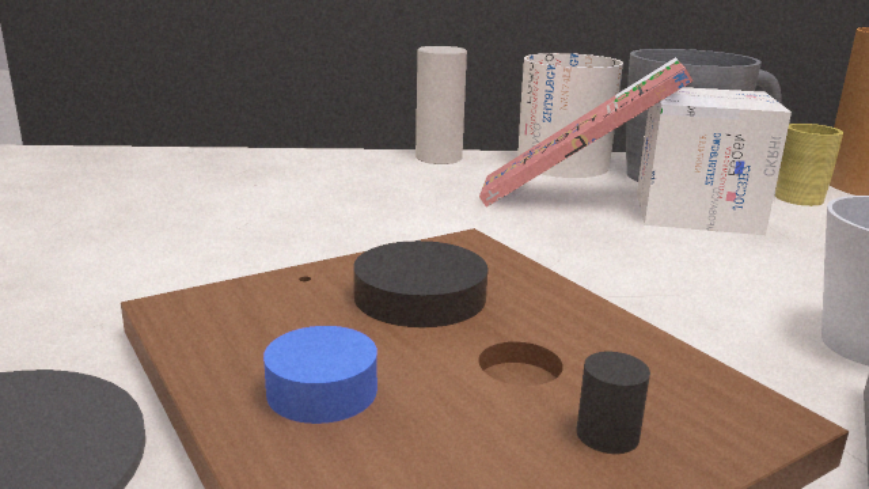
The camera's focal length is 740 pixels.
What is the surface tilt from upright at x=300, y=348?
90 deg
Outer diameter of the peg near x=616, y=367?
2 centimeters
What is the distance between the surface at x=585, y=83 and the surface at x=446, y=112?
9 centimeters
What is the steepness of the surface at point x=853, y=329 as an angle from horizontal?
80 deg
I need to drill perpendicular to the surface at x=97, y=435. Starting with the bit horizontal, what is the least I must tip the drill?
90 deg
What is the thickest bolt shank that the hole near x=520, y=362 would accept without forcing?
3 centimeters
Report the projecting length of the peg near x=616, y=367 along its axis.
2 centimeters
